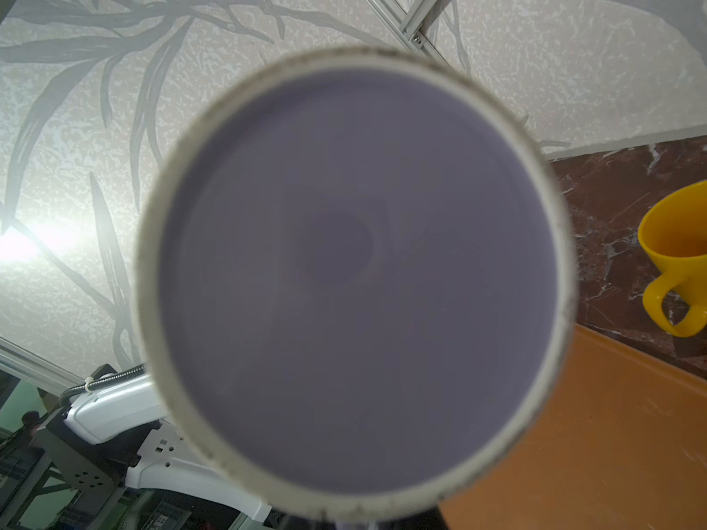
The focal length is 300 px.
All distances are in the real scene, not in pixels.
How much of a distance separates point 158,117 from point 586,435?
0.836 metres

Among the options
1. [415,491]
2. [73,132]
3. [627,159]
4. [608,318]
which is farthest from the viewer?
[73,132]

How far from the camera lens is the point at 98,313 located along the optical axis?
0.663m

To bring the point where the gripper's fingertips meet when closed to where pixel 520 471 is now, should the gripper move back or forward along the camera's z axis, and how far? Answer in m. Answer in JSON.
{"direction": "forward", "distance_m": 0.236}

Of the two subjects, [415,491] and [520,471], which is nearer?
[415,491]

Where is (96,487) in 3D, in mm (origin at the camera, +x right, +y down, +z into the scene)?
(-307, 250, 361)

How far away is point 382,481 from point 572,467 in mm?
350

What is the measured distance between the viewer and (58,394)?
0.657 m

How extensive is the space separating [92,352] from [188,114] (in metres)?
0.533

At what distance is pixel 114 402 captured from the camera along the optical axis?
1.063ft

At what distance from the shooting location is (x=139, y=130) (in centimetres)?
61.2

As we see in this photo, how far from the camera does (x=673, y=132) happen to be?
42.6cm

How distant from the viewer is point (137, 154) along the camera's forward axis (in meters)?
0.620

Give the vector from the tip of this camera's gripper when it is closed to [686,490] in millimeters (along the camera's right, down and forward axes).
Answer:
(264, 116, 135)

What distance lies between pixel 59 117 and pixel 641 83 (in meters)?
0.999

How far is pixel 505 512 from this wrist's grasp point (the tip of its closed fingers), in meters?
0.344

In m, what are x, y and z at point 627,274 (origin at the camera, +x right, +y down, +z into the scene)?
(0.342, 0.012, 0.363)

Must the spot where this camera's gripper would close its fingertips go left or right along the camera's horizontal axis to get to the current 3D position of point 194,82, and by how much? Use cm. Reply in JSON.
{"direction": "left", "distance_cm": 32.3}

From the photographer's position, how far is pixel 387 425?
0.226 ft

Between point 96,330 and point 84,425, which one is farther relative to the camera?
point 96,330

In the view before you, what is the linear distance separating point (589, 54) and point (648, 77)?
3.33 inches

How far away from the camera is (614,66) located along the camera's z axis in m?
0.439

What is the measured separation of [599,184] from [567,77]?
0.182 m

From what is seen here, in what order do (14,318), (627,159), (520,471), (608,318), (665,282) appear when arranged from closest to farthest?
(665,282), (520,471), (608,318), (627,159), (14,318)

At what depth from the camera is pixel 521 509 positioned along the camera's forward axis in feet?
1.017

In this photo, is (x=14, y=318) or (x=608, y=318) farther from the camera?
(x=14, y=318)

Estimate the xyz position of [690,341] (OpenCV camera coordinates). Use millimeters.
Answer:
(327, 69, 280)
